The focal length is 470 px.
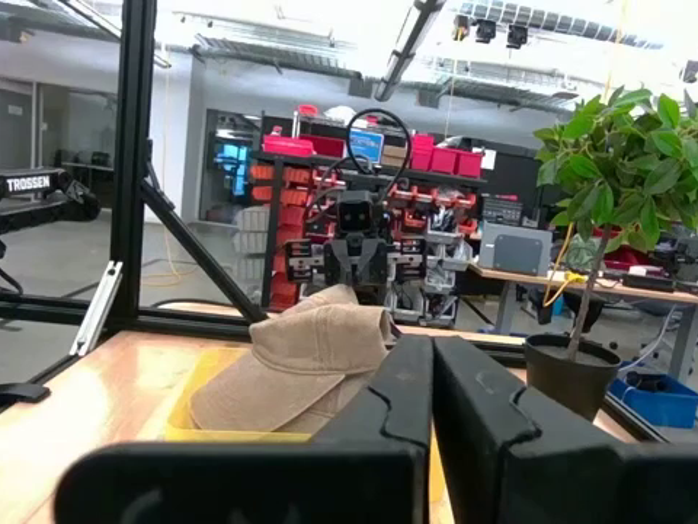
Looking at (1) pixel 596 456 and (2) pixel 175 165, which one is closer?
(1) pixel 596 456

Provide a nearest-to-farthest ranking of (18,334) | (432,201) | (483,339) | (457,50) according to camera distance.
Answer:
(483,339) → (432,201) → (18,334) → (457,50)

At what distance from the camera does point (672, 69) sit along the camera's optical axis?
357.5 centimetres

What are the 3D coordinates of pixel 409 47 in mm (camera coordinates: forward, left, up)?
(3351, -435, 1534)

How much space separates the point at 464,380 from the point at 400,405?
1.4 cm

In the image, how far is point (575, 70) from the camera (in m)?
3.739

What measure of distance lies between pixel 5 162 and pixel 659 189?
4.818 metres

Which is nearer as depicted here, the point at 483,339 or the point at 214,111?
the point at 483,339

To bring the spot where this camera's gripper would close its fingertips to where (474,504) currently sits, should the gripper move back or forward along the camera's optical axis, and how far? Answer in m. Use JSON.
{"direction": "back", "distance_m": 0.039}

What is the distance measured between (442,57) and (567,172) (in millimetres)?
3779

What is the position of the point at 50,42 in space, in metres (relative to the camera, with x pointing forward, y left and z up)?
(4.075, 2.464, 1.811)

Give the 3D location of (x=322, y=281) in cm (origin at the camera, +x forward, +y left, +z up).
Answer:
(62.1, 3.4, -2.6)

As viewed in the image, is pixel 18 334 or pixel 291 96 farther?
pixel 291 96

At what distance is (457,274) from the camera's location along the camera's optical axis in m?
2.203

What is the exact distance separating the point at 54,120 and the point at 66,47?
60.7cm

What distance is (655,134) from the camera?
1.391 feet

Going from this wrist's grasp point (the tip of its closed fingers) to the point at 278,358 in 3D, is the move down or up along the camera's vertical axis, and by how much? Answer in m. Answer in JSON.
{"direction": "down", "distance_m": 0.068}

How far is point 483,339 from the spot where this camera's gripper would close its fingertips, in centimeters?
73.5

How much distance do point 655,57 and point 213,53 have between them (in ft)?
12.213

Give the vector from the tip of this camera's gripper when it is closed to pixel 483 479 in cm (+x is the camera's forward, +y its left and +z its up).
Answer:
(-4.3, 0.0, -1.2)

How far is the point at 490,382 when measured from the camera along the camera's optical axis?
0.239 ft

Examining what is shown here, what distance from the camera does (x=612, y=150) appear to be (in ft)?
1.518

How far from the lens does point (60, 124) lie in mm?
4201

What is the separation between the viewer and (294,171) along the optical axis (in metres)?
2.271

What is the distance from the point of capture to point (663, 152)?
419 mm

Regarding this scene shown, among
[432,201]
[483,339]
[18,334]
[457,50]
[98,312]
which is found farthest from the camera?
[457,50]

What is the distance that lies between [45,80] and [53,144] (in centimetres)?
52.1
